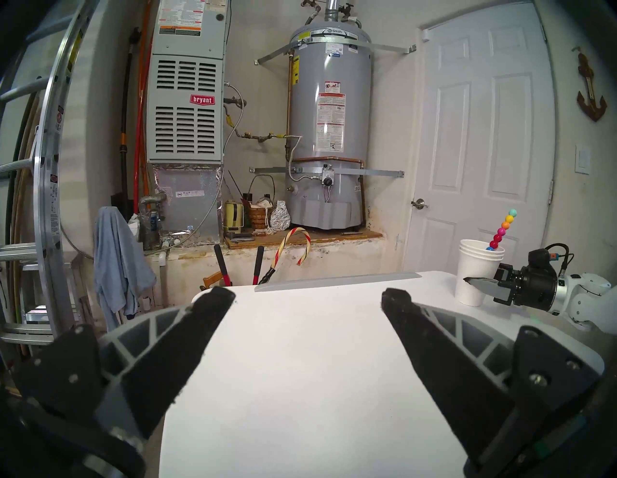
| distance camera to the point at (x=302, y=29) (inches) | 56.6 |
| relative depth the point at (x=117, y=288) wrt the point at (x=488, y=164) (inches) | -12.8 |
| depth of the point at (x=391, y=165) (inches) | 65.1 |
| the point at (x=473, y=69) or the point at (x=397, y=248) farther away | point at (x=397, y=248) |
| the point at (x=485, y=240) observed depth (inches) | 44.9 |
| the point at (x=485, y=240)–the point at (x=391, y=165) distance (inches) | 31.9 |
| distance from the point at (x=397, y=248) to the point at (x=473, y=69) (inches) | 47.2 |
